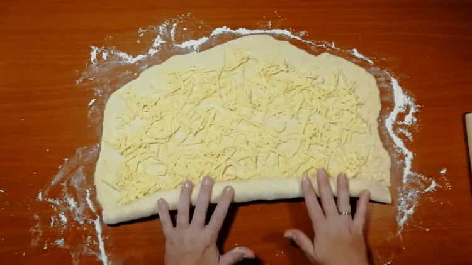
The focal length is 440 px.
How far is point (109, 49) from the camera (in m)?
0.731
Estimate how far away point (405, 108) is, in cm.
73.3
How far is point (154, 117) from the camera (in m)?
0.674
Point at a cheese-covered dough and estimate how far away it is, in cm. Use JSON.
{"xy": [238, 125], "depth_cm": 67.4}
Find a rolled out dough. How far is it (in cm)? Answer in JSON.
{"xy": [250, 186], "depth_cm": 65.5}
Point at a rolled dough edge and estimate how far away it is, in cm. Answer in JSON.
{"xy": [240, 195], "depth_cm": 65.6}
